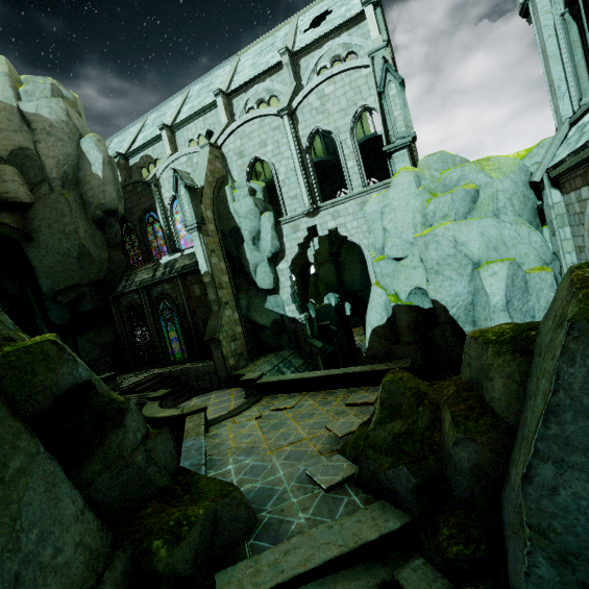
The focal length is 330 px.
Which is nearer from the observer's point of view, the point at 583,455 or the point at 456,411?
the point at 583,455

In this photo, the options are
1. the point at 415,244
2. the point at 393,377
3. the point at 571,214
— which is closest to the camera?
the point at 393,377

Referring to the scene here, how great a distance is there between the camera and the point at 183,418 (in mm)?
13647

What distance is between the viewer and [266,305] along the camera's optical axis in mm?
22565

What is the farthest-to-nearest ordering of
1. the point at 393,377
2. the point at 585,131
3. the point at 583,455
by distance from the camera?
the point at 585,131 > the point at 393,377 > the point at 583,455

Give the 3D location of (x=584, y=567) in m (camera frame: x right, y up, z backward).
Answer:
(3.08, -2.92, -3.67)

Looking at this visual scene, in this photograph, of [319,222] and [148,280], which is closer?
[319,222]

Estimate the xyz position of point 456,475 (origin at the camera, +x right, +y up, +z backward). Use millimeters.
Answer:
(2688, -3033, -5670)

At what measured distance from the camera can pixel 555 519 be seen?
3814 millimetres

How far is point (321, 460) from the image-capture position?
29.5 feet

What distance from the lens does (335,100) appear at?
787 inches

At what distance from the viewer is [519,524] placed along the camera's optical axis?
13.4 feet

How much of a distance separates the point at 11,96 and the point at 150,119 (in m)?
13.8

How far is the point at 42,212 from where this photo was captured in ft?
68.8

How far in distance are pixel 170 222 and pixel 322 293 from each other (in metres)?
16.7

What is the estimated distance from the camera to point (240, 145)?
897 inches

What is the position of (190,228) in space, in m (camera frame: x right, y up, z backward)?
(-6.15, 3.86, -19.35)

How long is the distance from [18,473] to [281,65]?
27747 mm

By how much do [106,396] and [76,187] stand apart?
71.3ft

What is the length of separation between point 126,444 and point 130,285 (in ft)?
62.5

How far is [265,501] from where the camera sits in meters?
7.83

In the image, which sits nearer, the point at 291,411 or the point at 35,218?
the point at 291,411

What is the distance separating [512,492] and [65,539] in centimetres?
625
